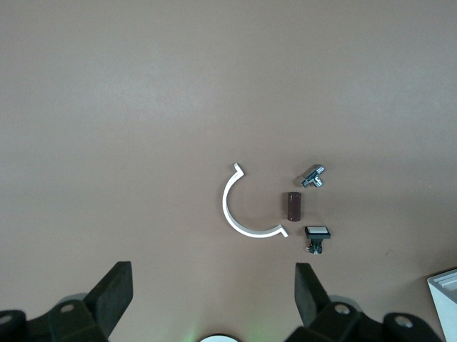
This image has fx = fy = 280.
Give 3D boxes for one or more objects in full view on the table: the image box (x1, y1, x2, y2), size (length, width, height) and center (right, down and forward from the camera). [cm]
- metal pipe tee fitting: [300, 165, 326, 188], [4.8, 4.6, 1.6], [18.3, 0.9, 60.5] cm
- white curved plastic part: [222, 163, 288, 238], [19.4, 9.2, 2.3], [4.0, 8.9, 62.3] cm

